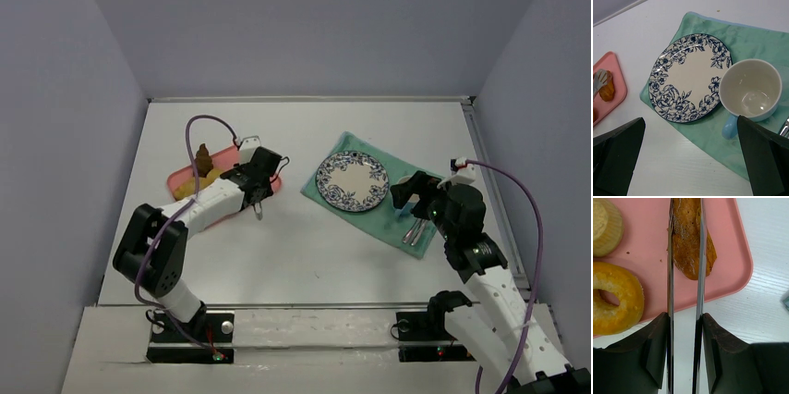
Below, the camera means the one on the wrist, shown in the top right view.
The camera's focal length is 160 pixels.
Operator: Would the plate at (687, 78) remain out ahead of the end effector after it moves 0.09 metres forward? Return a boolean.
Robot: True
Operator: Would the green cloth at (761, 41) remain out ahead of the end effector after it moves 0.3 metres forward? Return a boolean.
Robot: False
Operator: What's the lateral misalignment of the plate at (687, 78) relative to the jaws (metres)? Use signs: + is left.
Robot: 0.013
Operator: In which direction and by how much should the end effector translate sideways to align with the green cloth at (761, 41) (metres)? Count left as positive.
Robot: -0.137
